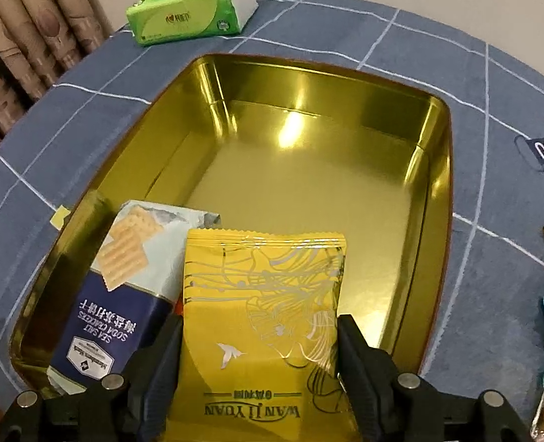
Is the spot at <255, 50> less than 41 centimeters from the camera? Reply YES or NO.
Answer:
YES
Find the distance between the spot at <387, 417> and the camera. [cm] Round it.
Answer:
Looks like 6 centimeters.
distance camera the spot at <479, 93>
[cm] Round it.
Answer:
It's 23 centimeters away.
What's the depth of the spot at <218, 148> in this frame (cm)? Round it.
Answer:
Roughly 21 centimeters from the viewpoint.
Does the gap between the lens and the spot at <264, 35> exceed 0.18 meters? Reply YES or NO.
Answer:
YES
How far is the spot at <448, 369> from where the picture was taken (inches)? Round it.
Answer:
The spot at <448, 369> sits about 5 inches away.
